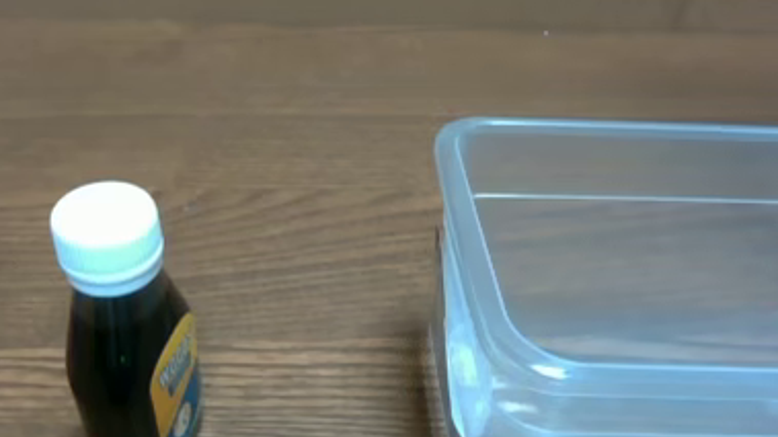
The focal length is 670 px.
Input: Which side of the container located at 672,390 is the white cap located at 107,234 on in the image, left or right?
(A) left
(B) right
Output: (A) left
Input: Is the white cap located at 107,234 too wide to fit in the gripper, which opens to 47 mm?
(A) No
(B) Yes
Output: (A) No
Input: Which vertical direction in the frame gets the container located at 672,390 over to the white cap located at 107,234?
(A) down
(B) up
Output: (B) up
